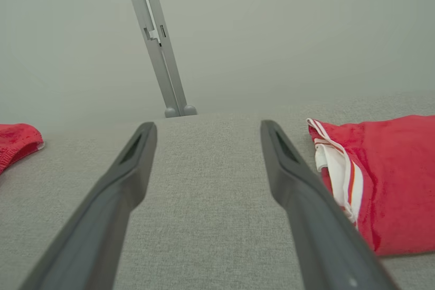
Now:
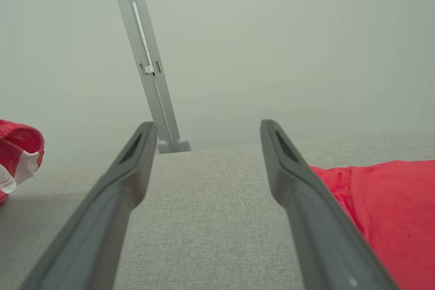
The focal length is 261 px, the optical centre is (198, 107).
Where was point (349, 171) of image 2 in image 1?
[362, 126]
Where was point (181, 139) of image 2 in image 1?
[188, 106]
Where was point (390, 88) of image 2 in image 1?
[406, 50]
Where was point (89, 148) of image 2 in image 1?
[97, 116]
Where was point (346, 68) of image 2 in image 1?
[360, 29]
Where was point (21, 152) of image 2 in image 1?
moved
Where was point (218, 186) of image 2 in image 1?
[226, 144]
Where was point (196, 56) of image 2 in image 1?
[203, 18]
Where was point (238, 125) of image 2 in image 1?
[246, 91]
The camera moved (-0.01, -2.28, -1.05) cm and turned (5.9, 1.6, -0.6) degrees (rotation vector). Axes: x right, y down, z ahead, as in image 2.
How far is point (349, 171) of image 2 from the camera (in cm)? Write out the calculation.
In image 1: (362, 126)
Lens distortion: small
Without the rotation = (362, 126) rotated by (-5.9, -1.6, 0.6) degrees = (354, 154)
Disparity in y = 154 − 171 = -17 px
Pixels from centre = 154 − 107 = 47 px
Depth = (focal length × move down − pixels from centre × move ahead) ÷ disparity = (261 × (-2.28) − 47 × (-1.05)) ÷ (-17) = (-595.08 − (-49.35)) ÷ (-17) = -545.73 ÷ (-17) = 32.1 cm
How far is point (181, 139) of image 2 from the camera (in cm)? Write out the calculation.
In image 1: (188, 106)
Lens distortion: small
Without the rotation = (188, 106) rotated by (-5.9, -1.6, 0.6) degrees = (180, 133)
Disparity in y = 133 − 139 = -6 px, too small to triangulate
Depth by eye ≈ 87.6 cm
